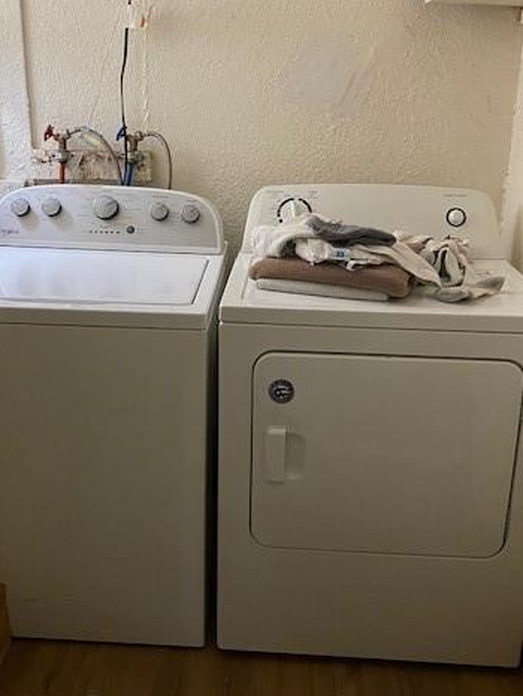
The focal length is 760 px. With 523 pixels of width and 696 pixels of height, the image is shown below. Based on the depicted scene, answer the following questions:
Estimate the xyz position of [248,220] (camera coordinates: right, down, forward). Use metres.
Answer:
(-0.03, -0.34, 2.02)

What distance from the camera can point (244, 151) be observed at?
214 centimetres

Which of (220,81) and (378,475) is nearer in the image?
(378,475)

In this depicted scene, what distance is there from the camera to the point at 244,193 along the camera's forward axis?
218 centimetres

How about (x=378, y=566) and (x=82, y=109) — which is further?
(x=82, y=109)

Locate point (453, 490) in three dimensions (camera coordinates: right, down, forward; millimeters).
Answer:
(399, 296, 1613)

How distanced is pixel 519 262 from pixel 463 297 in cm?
52

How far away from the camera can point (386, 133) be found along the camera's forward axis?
2.12 meters

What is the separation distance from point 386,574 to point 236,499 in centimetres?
37

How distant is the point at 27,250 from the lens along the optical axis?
198cm

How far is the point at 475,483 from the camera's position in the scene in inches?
63.3

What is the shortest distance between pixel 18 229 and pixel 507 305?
1.25 meters

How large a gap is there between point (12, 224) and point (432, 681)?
1.52 m

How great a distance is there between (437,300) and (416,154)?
721 mm

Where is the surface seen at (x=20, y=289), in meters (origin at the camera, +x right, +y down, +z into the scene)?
(-0.52, -0.13, 1.62)

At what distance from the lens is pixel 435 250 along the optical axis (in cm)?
166

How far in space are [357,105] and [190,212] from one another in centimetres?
57

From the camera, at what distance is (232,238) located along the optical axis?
224 cm

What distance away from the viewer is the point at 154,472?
5.36ft

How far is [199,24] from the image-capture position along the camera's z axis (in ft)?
6.64
